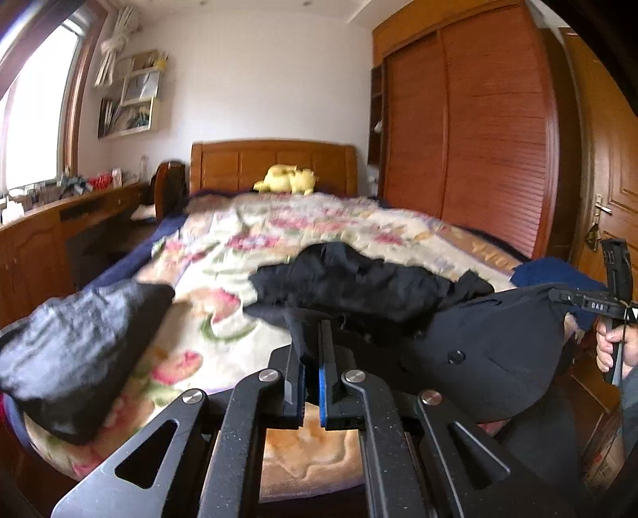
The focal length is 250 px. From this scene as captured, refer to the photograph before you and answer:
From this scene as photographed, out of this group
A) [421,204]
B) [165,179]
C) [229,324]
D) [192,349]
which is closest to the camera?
[192,349]

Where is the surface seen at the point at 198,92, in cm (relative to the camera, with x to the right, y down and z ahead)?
(-93.6, -144.2, 148.4)

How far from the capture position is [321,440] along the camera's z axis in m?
0.21

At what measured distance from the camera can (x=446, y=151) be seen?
1.10 m

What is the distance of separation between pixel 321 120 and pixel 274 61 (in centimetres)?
70.8

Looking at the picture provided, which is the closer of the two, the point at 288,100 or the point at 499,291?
the point at 499,291

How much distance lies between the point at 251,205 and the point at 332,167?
880mm

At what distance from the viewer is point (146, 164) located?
159.1 cm

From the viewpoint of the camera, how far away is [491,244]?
2.606 feet

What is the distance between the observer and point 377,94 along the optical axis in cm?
169.2

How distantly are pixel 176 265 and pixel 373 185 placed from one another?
1.94 meters

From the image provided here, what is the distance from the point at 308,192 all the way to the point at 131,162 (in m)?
1.56

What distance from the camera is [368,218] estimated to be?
4.199 feet

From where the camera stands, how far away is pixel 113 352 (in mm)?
238

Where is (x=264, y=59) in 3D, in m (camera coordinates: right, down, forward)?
(-0.408, -1.767, 1.501)

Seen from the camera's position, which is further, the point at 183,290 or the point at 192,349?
the point at 183,290

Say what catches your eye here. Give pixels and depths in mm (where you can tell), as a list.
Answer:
- floral bed blanket (303, 227): 1046 mm
- desk (48, 231)
- wardrobe (470, 132): 893 mm
- yellow plush toy (285, 179): 1660 mm
- shiny black garment (75, 347)
- black buttoned coat (458, 343)

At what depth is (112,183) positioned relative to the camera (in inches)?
48.72
